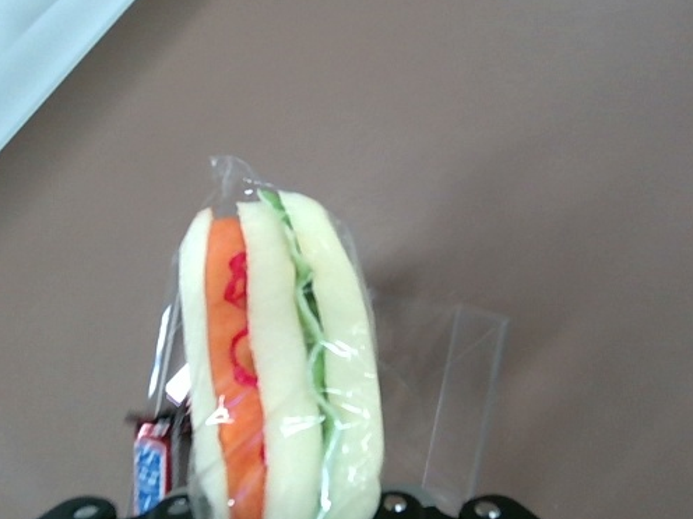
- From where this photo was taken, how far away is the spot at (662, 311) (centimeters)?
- 43.3 centimeters
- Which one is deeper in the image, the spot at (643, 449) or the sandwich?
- the spot at (643, 449)
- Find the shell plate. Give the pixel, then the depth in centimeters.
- I'd need a view that shows the shell plate, and this one doesn't.
